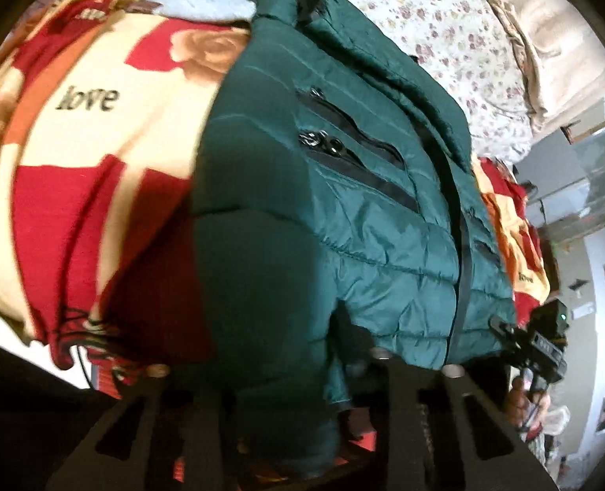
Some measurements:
Camera-to-dark green puffer jacket seen at column 346, row 198 range? Tell me briefly. Don't guess: give "missing" if it isn't shown.
Answer:
Depth: 117 millimeters.
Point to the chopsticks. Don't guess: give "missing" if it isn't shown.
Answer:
missing
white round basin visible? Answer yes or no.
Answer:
No.
